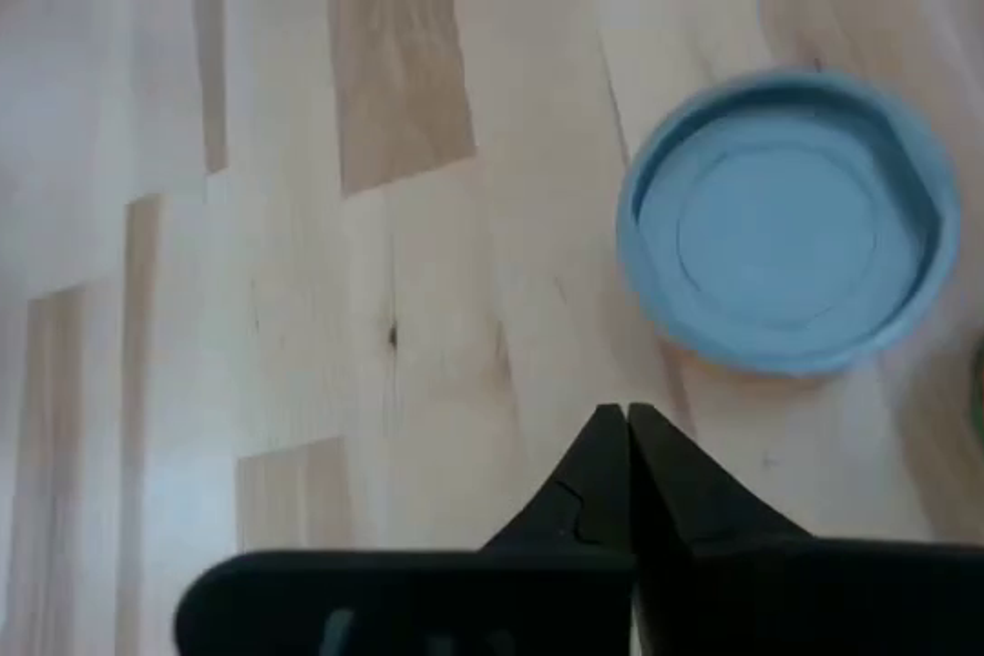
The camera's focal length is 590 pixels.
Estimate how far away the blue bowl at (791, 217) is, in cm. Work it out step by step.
Physical size ≈ 6.3 cm
Opposite edges: (616, 222), (959, 222)
Size in pixels = 959 − 616 = 343 px
Depth = focal length × physical size ÷ size in pixels = 590 × 6.3 ÷ 343 = 10.8 cm
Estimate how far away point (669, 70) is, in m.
0.167
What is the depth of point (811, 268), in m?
0.114
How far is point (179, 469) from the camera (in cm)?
18.0
